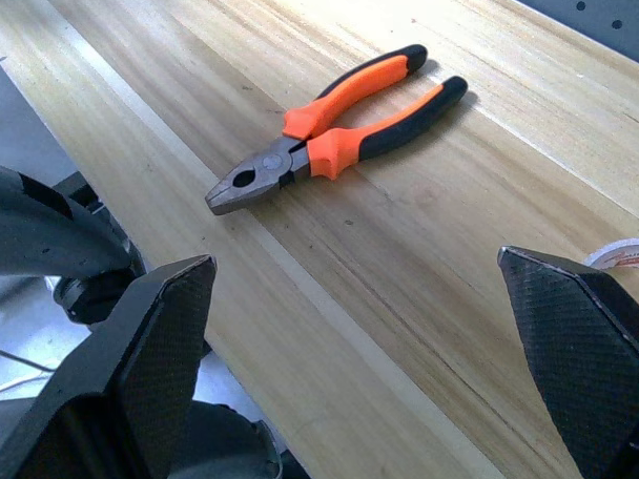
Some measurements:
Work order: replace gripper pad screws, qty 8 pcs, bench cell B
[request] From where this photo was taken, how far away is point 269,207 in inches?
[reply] Approx. 8.1 in.
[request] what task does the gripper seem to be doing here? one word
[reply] Grasping
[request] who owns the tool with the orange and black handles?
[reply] Can't tell who owns it from the photo.
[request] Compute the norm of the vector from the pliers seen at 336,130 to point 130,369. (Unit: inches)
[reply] Approx. 6.8 in.
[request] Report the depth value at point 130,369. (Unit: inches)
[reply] Approx. 2.4 in.
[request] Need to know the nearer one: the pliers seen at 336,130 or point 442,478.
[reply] Point 442,478.
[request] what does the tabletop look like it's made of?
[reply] Light-coloured wood
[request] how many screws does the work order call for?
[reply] The work order calls for 8 pcs.
